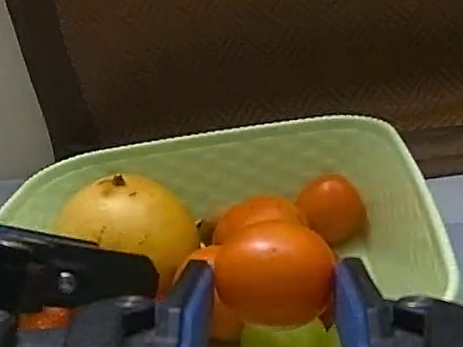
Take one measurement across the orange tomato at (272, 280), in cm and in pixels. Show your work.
Physical size ~ 2.3 cm
Opposite edges: (268, 324), (279, 222)
Apparent size = sqrt((279 - 268)**2 + (324 - 222)**2) = 103 px
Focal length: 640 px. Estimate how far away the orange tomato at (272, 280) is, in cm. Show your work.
Depth = focal length * physical size / apparent size = 640 * 2.3 / 103 = 14.3 cm
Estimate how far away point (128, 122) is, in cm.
36.6
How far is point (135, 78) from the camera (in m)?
0.348
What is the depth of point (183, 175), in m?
0.280
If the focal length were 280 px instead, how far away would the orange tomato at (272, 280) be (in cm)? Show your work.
Depth = focal length * physical size / apparent size = 280 * 2.3 / 103 = 6.3 cm
